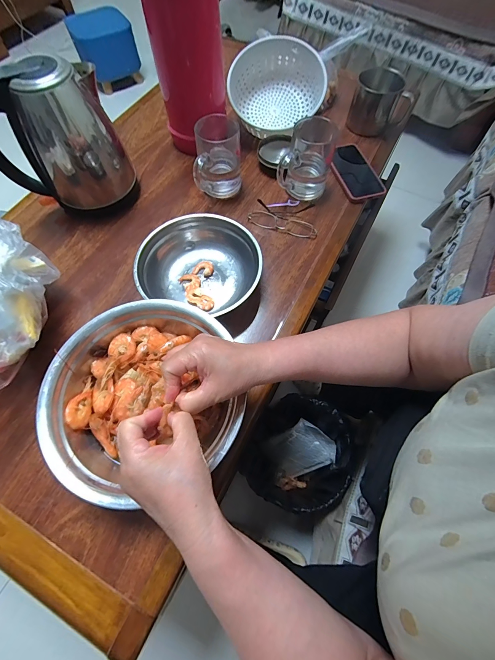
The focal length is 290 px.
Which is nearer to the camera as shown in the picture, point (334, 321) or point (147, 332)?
point (147, 332)

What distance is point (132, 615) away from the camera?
33.8 centimetres

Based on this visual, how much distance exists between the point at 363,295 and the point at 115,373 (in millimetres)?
971

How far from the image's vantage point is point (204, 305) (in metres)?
0.49

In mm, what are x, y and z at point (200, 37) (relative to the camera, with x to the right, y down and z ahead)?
(-81, -512, 510)

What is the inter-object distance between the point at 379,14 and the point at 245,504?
191.6cm

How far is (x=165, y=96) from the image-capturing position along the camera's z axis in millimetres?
592

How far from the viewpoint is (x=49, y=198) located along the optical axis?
56.4 cm

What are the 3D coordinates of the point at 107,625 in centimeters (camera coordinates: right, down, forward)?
(-16.0, 33.8, 33.3)

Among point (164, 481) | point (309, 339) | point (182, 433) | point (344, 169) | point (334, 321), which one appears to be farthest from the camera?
point (334, 321)

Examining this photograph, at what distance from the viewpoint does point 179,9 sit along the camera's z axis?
1.548 ft

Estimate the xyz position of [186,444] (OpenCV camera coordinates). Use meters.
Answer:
(-0.058, 0.108, 0.275)

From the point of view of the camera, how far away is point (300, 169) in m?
0.59

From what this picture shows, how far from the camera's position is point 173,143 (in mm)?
665

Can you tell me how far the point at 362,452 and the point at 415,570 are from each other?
441 millimetres

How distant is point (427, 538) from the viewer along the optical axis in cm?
23.6

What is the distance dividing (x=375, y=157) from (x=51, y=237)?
70.1 cm

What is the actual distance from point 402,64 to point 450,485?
172.5 cm

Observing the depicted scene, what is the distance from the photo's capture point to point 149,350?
0.42 metres

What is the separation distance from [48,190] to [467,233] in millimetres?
979

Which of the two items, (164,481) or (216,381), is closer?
(164,481)

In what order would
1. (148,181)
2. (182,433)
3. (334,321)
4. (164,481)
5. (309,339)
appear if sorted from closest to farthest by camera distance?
(164,481), (182,433), (309,339), (148,181), (334,321)

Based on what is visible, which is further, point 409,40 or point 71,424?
point 409,40
